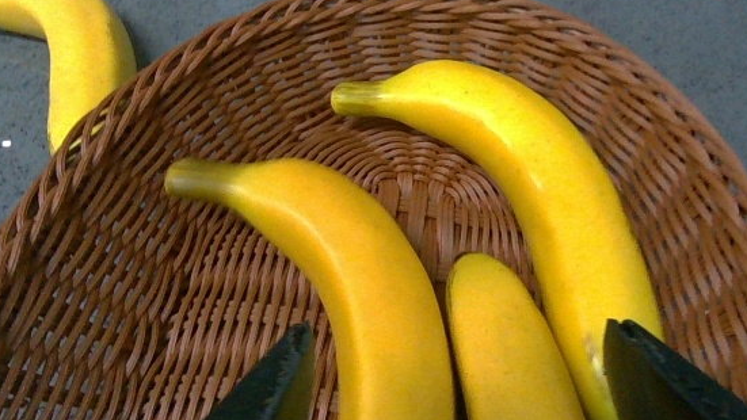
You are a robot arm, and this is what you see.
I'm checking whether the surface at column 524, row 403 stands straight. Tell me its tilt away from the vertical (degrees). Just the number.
85
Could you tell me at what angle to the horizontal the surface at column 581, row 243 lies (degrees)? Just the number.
22
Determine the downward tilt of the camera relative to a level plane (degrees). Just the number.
54
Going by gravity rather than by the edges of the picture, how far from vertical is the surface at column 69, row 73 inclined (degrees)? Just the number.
80
